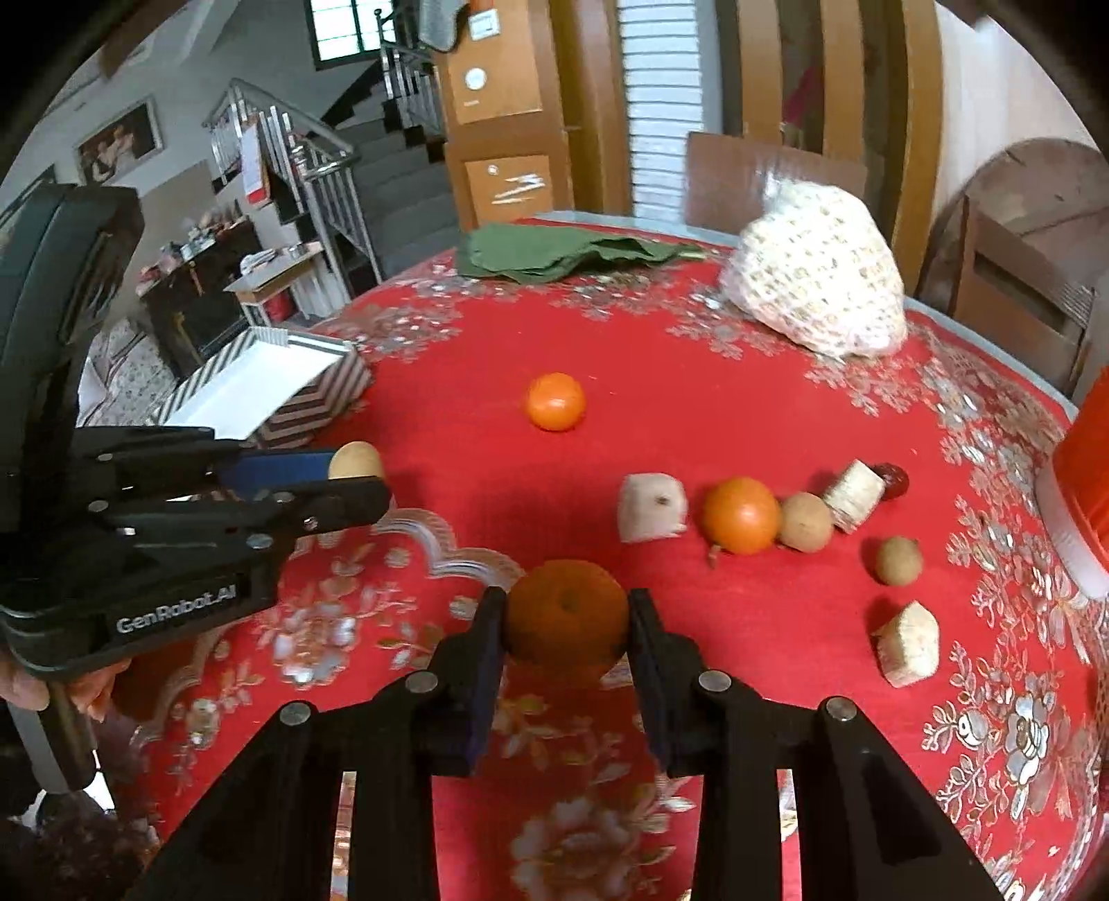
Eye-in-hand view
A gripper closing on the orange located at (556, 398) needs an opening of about 1.3 inches.
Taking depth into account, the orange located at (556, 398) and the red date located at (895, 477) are 7.4 inches apart.
